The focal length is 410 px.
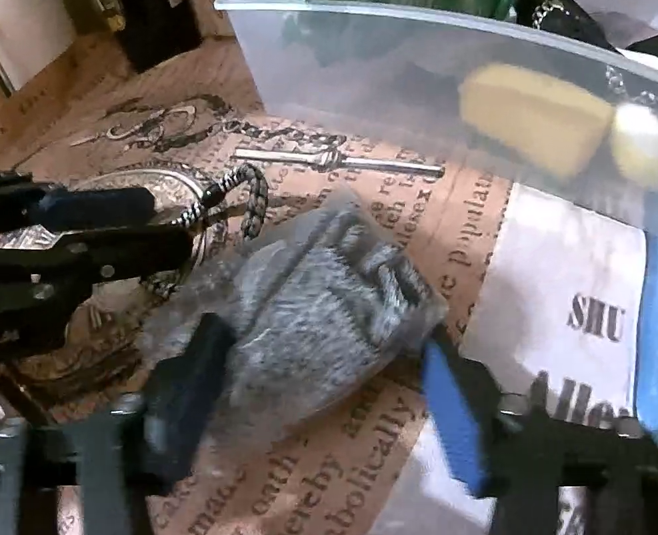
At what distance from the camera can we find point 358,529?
3.77 inches

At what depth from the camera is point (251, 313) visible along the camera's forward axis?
10.7 centimetres

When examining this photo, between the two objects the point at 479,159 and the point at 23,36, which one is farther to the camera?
the point at 23,36

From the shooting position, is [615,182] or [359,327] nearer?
[359,327]

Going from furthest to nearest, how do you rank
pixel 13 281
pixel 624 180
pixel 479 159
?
pixel 479 159 > pixel 624 180 > pixel 13 281

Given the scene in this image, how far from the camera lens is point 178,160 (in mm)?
207

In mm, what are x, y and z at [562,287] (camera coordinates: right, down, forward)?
(82, 9, 128)

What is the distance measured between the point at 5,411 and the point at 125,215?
10.6 centimetres

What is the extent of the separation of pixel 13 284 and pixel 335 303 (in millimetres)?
92

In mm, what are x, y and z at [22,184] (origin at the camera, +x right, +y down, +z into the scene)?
(-139, -34, 146)

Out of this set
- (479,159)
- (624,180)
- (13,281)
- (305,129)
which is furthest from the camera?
(305,129)

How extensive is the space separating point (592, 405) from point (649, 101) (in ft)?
0.319

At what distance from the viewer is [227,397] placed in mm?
97

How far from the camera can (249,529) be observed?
0.321ft

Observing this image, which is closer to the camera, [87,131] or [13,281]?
[13,281]

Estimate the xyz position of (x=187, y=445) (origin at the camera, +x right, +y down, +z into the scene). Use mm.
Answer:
(-29, 37, 75)

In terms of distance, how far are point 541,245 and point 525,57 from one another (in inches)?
2.67

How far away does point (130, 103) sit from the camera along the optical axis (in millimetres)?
258

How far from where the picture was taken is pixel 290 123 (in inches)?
8.06

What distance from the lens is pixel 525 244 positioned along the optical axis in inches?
5.53

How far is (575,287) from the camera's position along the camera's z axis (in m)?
0.128

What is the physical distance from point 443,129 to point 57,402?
0.189 m

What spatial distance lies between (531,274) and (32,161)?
0.308 metres
